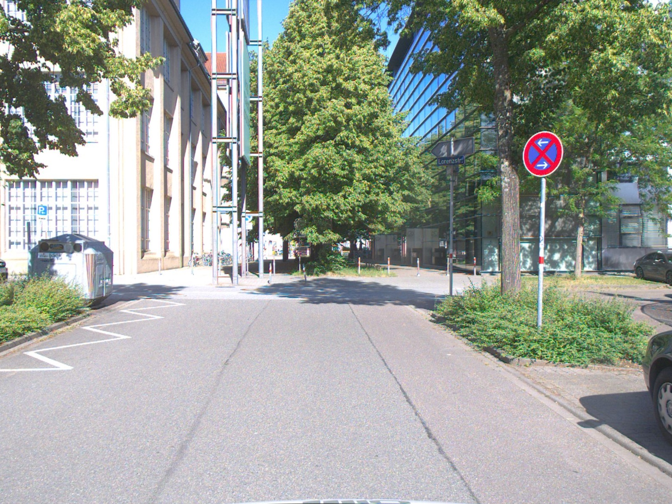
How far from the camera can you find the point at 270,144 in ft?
117

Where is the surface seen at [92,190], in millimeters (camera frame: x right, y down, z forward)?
(-12727, -3066, 35141)

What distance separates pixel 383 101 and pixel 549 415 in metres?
29.5

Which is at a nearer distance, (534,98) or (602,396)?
(602,396)

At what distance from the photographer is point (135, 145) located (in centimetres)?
3499

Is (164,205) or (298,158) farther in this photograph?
(164,205)

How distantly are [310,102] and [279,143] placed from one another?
2432 millimetres

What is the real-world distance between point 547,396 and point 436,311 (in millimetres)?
7270

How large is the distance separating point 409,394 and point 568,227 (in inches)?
1204

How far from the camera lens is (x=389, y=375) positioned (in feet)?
27.0

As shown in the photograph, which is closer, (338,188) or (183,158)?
(338,188)

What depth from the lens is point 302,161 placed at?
1281 inches

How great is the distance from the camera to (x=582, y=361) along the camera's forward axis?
28.6 ft

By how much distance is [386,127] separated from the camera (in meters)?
33.9

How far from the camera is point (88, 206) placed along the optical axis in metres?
34.9

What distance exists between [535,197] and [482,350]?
2667 centimetres

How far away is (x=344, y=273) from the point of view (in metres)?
35.0

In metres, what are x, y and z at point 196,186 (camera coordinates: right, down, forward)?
(-12.29, -5.50, 59.57)

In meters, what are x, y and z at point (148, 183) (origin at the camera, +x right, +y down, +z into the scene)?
(-10.88, -3.79, 39.18)

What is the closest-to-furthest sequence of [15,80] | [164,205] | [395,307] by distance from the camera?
[15,80] < [395,307] < [164,205]

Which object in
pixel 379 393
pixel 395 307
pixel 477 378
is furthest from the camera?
pixel 395 307

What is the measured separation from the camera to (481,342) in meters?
10.5

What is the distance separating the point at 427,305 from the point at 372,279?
592 inches
